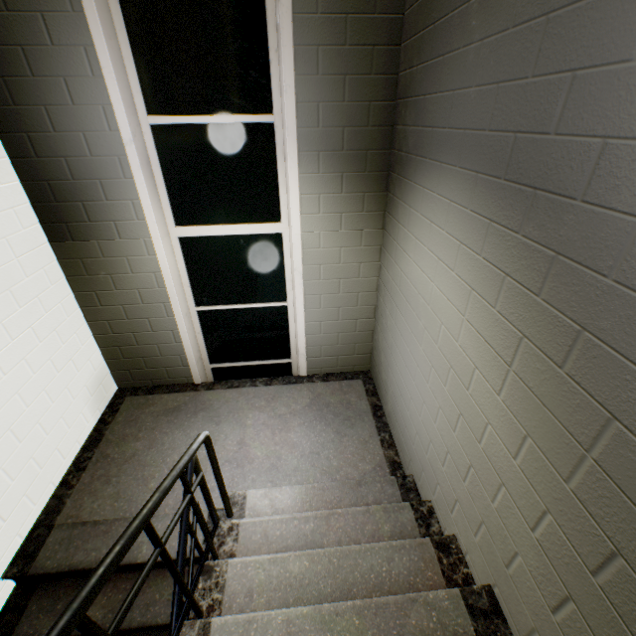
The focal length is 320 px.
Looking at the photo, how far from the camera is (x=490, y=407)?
148 centimetres

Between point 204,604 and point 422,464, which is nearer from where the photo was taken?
point 204,604

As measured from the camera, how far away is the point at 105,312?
10.5ft

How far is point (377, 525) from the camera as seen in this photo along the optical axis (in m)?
2.11

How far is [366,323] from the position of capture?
3.56 metres

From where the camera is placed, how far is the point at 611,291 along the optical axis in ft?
2.89

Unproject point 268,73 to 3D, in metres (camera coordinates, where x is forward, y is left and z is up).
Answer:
(2.46, 0.38, 1.90)

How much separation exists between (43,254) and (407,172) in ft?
10.1

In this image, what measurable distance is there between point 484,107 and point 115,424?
3.94 meters

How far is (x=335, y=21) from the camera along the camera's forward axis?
2201mm

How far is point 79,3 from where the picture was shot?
2.04 meters

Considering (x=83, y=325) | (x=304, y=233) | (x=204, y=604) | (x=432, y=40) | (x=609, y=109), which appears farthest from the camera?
(x=83, y=325)

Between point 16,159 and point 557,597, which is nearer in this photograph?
point 557,597

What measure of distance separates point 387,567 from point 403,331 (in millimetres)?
1561

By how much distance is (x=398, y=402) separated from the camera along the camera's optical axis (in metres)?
2.85

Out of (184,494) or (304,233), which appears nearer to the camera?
(184,494)

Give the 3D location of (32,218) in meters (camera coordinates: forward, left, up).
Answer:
(2.64, 2.37, 0.83)

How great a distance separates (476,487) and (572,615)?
58 cm

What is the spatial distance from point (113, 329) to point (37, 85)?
6.77ft

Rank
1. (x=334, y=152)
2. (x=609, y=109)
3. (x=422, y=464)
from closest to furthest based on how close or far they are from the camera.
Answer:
(x=609, y=109) → (x=422, y=464) → (x=334, y=152)

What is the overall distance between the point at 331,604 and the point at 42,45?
377cm

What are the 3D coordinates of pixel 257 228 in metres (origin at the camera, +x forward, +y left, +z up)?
(3.06, 0.58, 0.86)

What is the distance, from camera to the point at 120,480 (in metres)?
2.77
